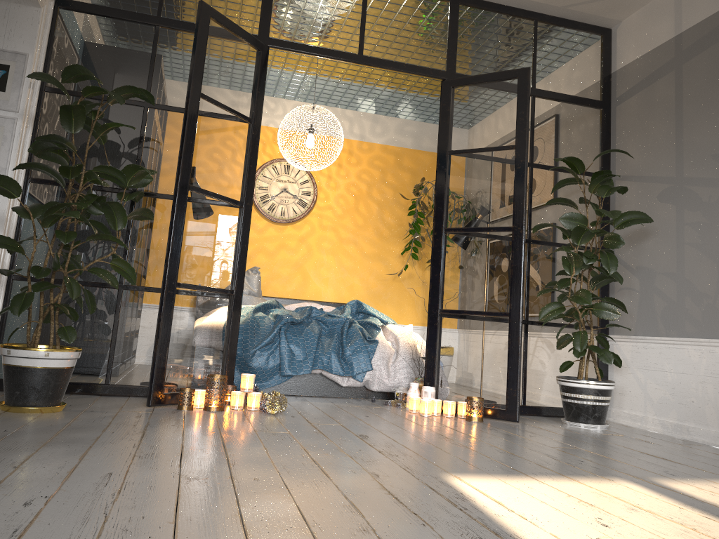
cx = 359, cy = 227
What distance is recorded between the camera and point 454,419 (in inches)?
149

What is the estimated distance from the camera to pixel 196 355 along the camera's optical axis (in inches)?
140

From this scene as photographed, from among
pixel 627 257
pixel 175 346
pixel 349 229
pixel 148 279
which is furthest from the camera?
pixel 349 229

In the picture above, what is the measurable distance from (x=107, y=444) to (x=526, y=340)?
2.95 metres

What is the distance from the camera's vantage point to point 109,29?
3.92m

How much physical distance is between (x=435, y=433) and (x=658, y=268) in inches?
79.2

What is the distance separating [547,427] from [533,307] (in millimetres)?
918

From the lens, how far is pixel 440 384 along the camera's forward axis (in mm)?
4091

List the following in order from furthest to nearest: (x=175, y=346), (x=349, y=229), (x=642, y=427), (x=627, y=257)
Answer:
(x=349, y=229), (x=627, y=257), (x=642, y=427), (x=175, y=346)

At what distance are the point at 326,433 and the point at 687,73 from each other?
10.7 feet

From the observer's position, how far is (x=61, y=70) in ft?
12.5

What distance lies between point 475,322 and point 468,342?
13 centimetres

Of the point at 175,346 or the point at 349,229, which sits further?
the point at 349,229

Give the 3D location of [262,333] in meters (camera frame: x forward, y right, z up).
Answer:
(4.38, -0.68, -0.75)

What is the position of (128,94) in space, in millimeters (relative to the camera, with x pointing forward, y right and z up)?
(3365, -1253, 719)

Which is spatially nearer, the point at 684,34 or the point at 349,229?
the point at 684,34

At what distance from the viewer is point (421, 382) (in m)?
4.29

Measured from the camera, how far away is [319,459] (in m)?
2.31

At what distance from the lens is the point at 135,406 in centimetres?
329

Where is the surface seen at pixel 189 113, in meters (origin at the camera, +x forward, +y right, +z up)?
(3.52, -0.96, 0.65)

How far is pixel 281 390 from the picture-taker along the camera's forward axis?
437 cm

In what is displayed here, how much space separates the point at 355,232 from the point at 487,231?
2.95m

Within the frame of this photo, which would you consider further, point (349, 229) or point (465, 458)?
point (349, 229)
